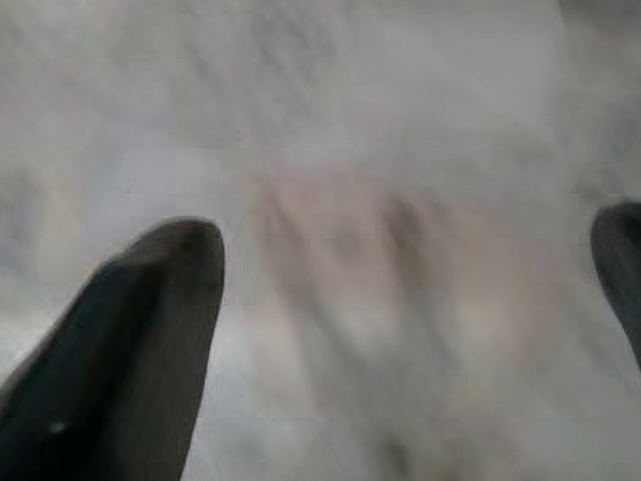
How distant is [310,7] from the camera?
920mm

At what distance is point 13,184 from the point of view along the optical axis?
2.957 feet

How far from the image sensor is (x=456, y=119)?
839 mm

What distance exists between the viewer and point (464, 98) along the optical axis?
0.845m

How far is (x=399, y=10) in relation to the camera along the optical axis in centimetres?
89.6

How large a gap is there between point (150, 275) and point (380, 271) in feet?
2.315

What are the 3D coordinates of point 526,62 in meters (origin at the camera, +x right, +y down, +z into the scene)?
(0.319, -0.274, 0.848)

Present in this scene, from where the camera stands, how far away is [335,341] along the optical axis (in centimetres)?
73.7

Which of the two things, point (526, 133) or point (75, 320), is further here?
point (526, 133)

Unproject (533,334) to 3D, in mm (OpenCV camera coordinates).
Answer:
(281, 124, 740)

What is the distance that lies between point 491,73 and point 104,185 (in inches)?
24.08

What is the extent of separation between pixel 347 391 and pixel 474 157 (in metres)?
0.379

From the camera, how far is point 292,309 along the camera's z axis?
29.91 inches

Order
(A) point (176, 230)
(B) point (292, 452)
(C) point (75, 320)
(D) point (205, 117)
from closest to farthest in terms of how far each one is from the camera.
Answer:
1. (C) point (75, 320)
2. (A) point (176, 230)
3. (B) point (292, 452)
4. (D) point (205, 117)

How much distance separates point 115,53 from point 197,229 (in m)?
0.956

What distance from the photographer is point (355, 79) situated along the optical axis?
2.860ft

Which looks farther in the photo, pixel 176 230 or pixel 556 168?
pixel 556 168

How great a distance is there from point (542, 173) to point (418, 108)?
206 mm

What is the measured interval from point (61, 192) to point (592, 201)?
78.8cm

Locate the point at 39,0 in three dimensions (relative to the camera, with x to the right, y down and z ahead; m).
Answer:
(-0.490, -0.421, 1.009)

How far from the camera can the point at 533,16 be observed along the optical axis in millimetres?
865

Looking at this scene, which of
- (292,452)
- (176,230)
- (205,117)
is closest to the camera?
(176,230)

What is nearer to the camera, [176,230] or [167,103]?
[176,230]
